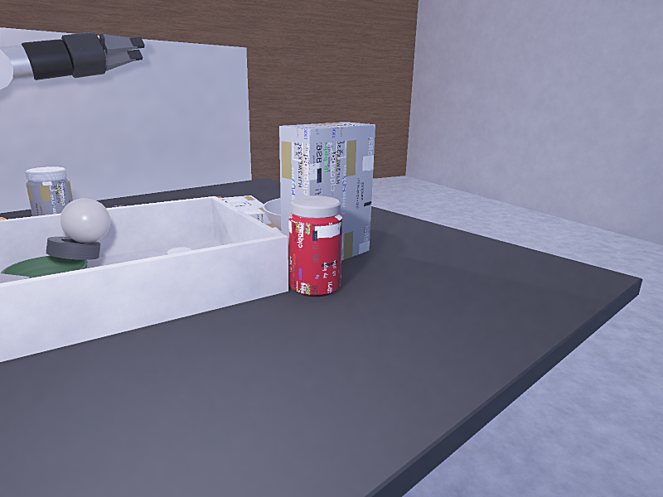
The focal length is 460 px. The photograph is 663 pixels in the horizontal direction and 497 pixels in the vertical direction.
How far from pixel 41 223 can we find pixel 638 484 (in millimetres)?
1441

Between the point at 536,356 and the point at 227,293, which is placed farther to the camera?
the point at 227,293

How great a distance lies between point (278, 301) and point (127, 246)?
296 millimetres

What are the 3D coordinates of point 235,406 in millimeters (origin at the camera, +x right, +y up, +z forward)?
(-81, -133, 385)

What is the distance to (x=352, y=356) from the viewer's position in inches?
18.11

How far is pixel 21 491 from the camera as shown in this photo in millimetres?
301

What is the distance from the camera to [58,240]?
59.6 centimetres

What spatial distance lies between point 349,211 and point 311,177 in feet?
0.34

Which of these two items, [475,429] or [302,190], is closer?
[475,429]

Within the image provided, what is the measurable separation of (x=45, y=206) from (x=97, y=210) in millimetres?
197

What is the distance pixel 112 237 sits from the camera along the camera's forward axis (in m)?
0.70

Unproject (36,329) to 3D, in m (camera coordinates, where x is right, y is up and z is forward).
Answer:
(-0.288, -0.079, 0.446)

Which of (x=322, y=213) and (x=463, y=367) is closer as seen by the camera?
(x=463, y=367)

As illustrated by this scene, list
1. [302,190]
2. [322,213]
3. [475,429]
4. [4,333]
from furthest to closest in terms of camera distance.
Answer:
[302,190], [322,213], [4,333], [475,429]

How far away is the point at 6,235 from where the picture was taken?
62.1 cm

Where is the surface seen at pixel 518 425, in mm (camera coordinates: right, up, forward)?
(555, -525, 1358)

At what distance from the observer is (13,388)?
402mm

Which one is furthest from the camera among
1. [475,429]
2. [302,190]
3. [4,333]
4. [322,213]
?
[302,190]

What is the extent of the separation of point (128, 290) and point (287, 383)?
20.4cm

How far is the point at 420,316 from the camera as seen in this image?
545 mm

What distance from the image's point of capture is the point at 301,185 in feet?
2.06

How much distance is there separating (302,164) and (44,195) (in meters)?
0.43

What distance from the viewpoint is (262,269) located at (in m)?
0.57
